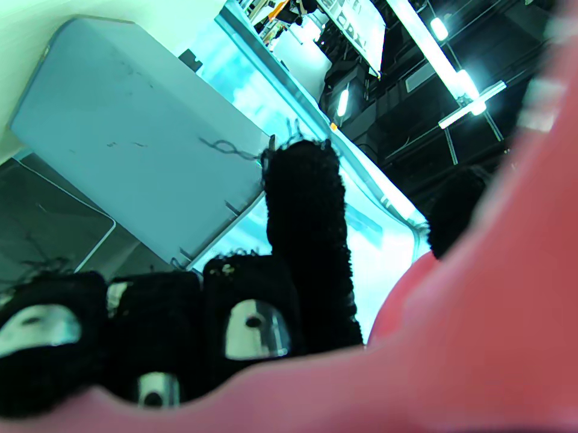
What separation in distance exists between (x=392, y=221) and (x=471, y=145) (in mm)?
2771

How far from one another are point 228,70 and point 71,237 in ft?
1.853

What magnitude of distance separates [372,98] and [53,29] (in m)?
4.098

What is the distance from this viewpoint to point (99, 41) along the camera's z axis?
0.958ft

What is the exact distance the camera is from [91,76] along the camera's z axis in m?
0.300

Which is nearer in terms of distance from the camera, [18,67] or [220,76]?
[18,67]

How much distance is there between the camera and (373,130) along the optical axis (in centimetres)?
391.3

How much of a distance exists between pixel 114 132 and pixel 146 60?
81 mm

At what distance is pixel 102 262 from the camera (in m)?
0.459

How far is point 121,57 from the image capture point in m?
0.297

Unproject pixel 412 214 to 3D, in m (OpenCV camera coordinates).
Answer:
(0.414, -0.004, 1.147)

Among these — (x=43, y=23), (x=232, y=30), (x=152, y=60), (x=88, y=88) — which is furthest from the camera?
(x=232, y=30)

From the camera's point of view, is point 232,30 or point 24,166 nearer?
point 24,166

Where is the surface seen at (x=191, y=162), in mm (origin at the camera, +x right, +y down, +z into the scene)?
(-102, -57, 336)

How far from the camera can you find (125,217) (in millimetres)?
369

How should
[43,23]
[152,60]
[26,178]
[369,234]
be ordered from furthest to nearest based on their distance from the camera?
1. [369,234]
2. [26,178]
3. [152,60]
4. [43,23]

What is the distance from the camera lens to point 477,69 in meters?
3.607

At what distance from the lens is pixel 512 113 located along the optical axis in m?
3.179

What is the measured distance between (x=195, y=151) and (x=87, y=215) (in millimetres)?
269

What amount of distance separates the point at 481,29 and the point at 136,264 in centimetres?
453.2

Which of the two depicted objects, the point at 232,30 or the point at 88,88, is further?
the point at 232,30

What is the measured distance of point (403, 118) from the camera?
379.8cm

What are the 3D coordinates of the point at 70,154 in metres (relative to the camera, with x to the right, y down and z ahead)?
(-0.235, -0.066, 0.335)
